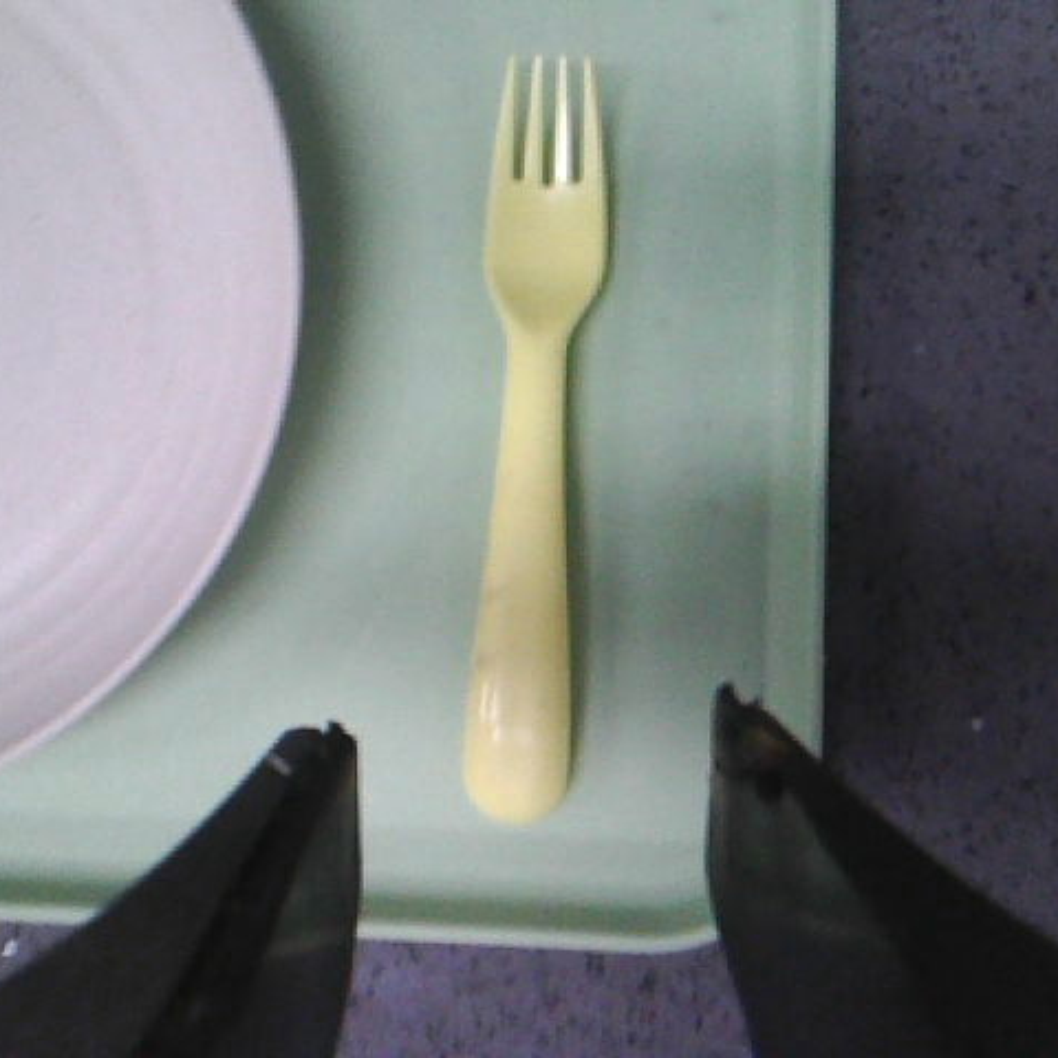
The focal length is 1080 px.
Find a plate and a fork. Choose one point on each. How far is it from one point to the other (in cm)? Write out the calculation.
Plate: at (56, 214), depth ~ 24.0 cm
Fork: at (545, 221), depth ~ 23.1 cm
Gap across the image ~ 10.7 cm
Depth gap = 24.0 - 23.1 = 0.9 cm
Total distance = sqrt(gap across the image**2 + depth gap**2) = sqrt(10.7**2 + 0.9**2) = 10.7 cm
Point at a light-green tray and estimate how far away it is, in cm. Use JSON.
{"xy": [333, 616], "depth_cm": 23.7}
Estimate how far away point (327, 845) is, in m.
0.104
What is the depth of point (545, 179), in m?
0.234
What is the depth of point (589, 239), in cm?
23.0
